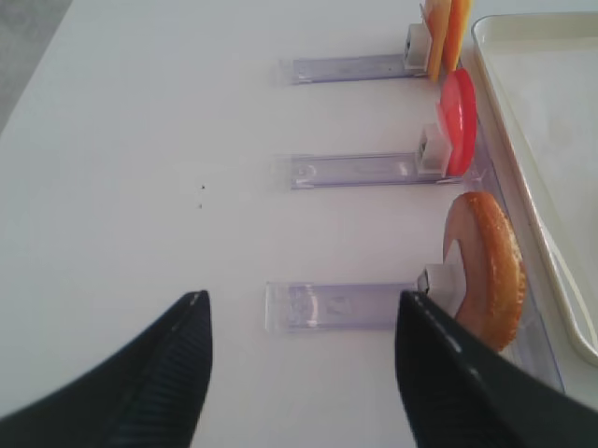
Along the gripper's pointing direction, the tomato slice lies ahead of the fingertips by 23 cm.
In this image, the tomato slice sits on the gripper's right.
For the arm to point straight at the tomato slice, its up/down shift in the gripper's own frame is 1 cm up.
